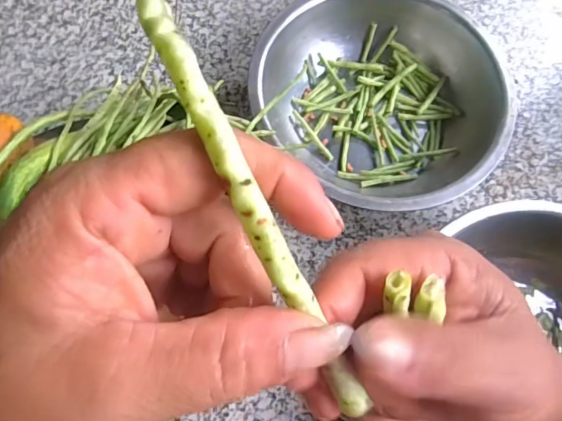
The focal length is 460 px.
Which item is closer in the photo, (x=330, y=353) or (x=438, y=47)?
(x=330, y=353)

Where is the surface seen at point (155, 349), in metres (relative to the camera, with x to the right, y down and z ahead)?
(-0.030, 0.033, 0.112)

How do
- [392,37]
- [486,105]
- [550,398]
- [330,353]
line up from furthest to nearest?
[392,37] > [486,105] > [550,398] > [330,353]

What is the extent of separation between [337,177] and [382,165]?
0.070m

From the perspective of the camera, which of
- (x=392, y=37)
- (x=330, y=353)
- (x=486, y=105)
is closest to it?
(x=330, y=353)

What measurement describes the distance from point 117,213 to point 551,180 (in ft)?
2.379

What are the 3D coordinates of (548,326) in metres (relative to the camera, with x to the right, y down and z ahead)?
(0.362, 0.156, 0.607)

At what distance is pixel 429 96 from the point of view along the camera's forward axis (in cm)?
69.3

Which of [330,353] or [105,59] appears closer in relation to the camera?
[330,353]

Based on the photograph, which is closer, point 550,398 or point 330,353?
point 330,353

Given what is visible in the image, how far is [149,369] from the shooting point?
11.0 centimetres

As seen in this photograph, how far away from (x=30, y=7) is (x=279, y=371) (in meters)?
0.879

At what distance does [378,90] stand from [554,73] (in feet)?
1.011

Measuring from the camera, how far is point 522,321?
0.496ft

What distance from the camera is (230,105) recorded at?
0.708 meters

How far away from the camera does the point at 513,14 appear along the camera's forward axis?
77.1 cm

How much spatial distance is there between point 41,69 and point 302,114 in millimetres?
429

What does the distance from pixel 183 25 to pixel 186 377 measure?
2.445 feet

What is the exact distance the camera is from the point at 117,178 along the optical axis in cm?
11.4

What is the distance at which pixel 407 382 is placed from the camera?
12.7 centimetres

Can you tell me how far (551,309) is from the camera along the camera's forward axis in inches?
24.19

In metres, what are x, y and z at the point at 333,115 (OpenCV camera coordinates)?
(0.081, -0.149, 0.698)

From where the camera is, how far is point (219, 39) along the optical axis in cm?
75.0
